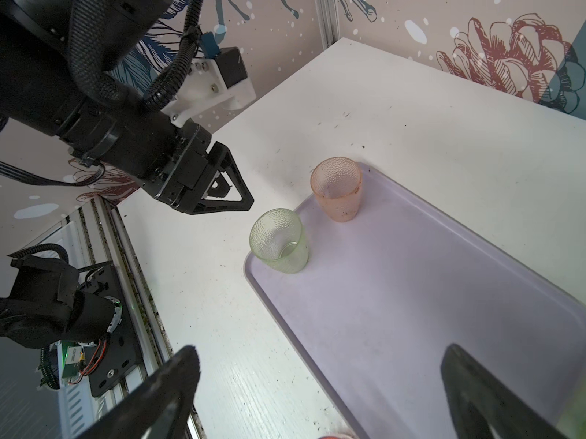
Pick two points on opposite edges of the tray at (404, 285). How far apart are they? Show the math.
True span ≈ 27.3 cm
Edges: (348, 421), (471, 231)
Apparent span = √((471 - 348)² + (421 - 231)²) = 226 px
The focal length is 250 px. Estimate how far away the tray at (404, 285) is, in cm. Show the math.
Depth = focal length · true span / apparent span = 250 · 27.3 / 226 = 30.2 cm
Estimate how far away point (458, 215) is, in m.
0.369
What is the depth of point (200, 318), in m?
0.375
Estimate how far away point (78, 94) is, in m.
0.157
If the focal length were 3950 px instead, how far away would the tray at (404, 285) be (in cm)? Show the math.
Depth = focal length · true span / apparent span = 3950 · 27.3 / 226 = 477.1 cm
